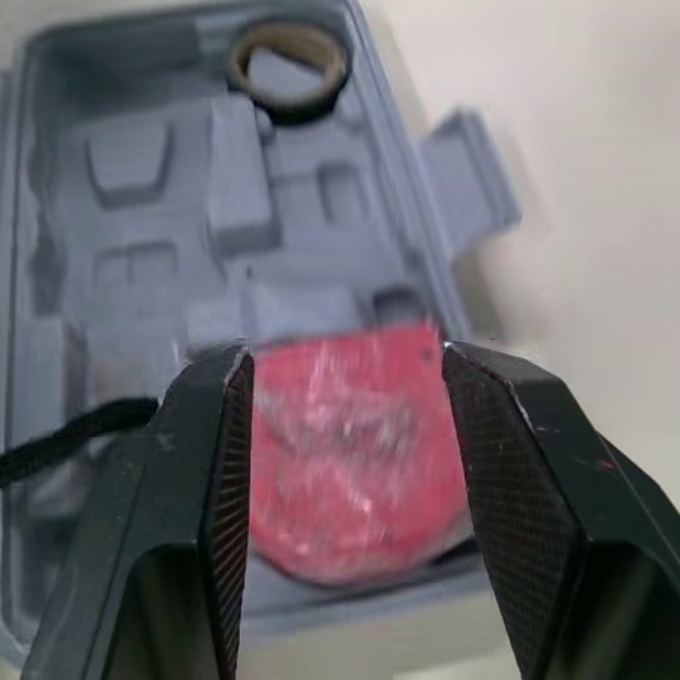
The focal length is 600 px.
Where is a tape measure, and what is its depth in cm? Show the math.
Position in the image: (348, 451)
Edge pixels: (331, 336), (369, 582)
Apparent size = sqrt((369 - 331)^2 + (582 - 336)^2) = 249 px
Actual size ≈ 5.8 cm
Distance from the camera = focal length * actual size / apparent size = 600 * 5.8 / 249 = 14.0 cm
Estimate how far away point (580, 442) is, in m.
0.066
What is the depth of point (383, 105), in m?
0.193
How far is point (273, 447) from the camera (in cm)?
13.9
